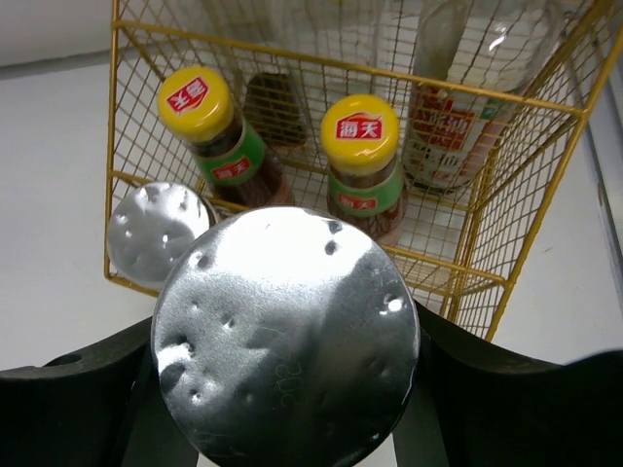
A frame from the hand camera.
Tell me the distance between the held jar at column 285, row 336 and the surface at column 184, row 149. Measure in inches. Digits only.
14.8
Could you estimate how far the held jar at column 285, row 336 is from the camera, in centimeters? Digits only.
7.9
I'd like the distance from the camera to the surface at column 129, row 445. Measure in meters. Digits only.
0.073
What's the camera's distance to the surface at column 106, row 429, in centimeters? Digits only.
6.6
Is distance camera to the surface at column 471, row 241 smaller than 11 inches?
Nope
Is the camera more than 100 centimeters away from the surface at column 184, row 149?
Nope
